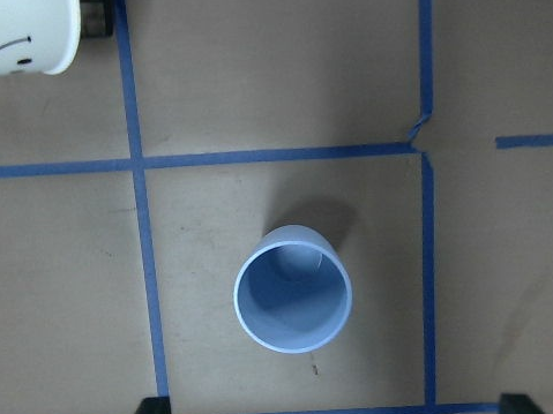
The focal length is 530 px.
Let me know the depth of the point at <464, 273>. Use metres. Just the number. 0.452
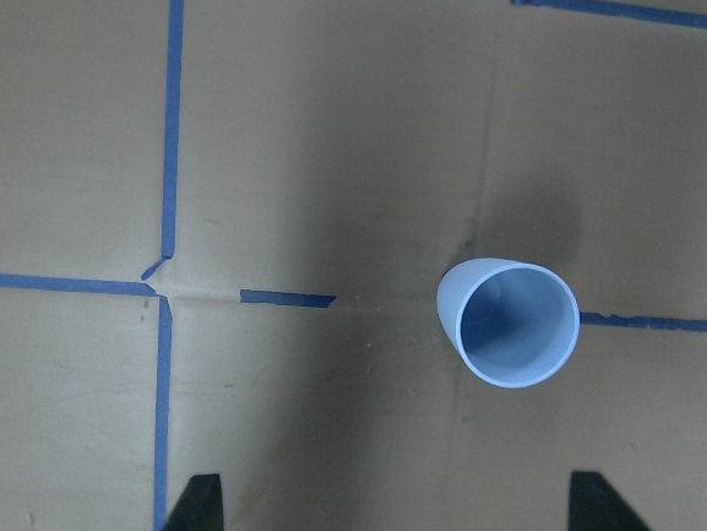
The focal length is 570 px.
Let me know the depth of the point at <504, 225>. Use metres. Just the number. 0.446
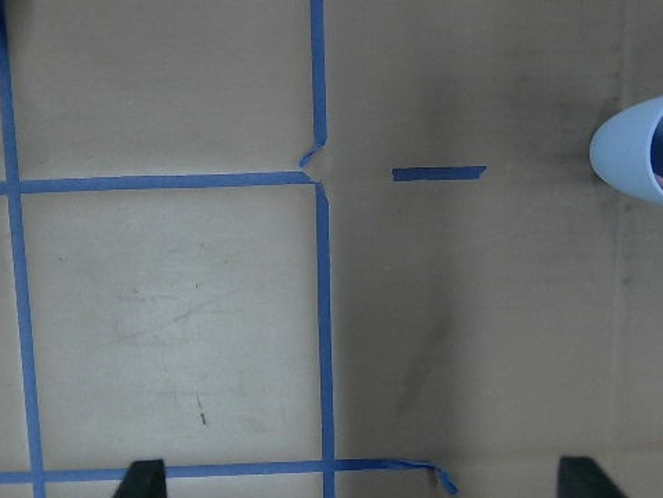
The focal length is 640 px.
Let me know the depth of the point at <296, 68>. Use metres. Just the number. 0.484
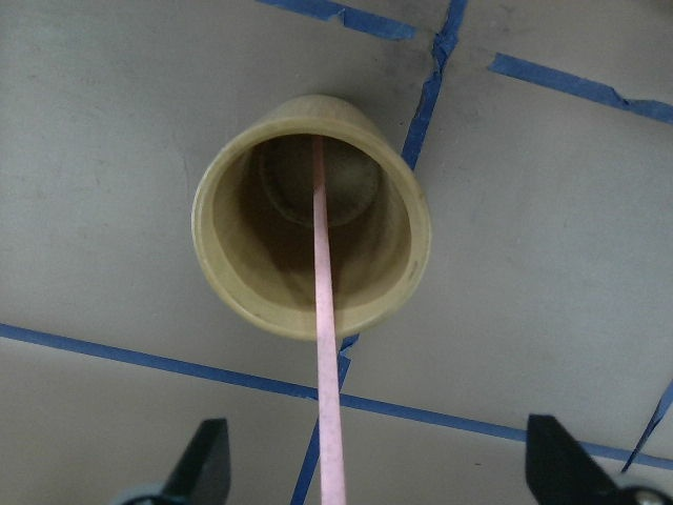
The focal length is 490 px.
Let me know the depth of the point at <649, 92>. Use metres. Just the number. 0.273
